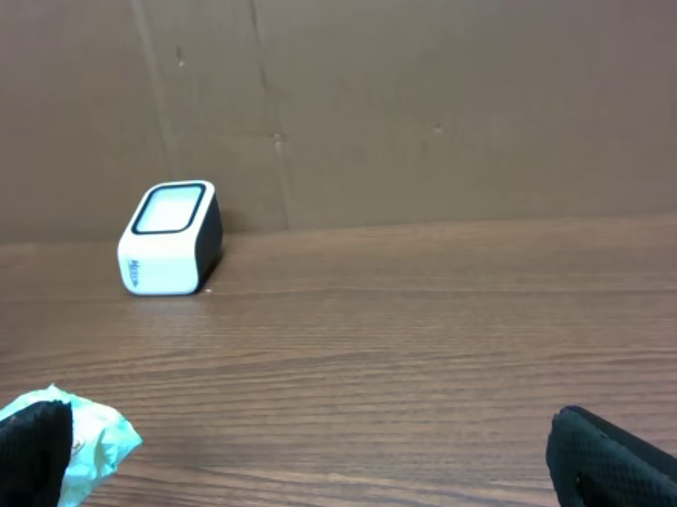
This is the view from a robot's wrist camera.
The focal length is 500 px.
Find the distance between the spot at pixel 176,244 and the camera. around 50.8 centimeters
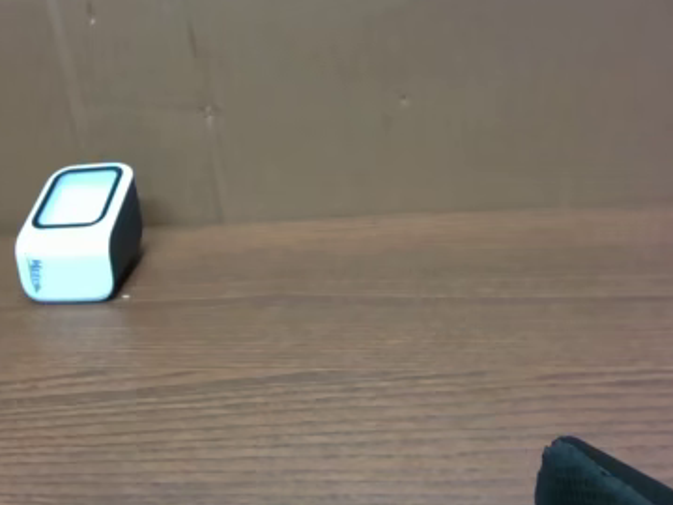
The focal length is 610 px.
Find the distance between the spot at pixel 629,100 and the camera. around 57.1 centimeters
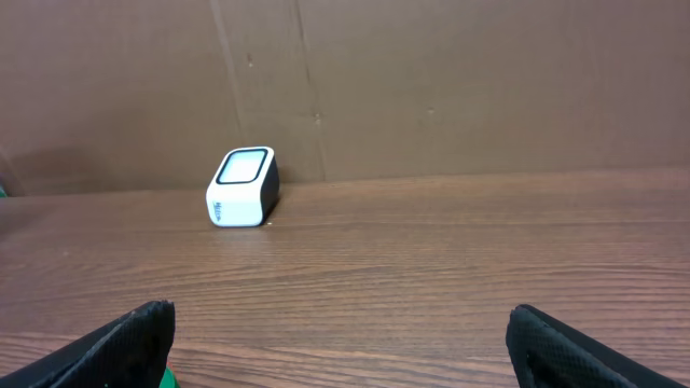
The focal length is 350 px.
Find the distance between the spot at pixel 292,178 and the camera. around 67.1 centimeters
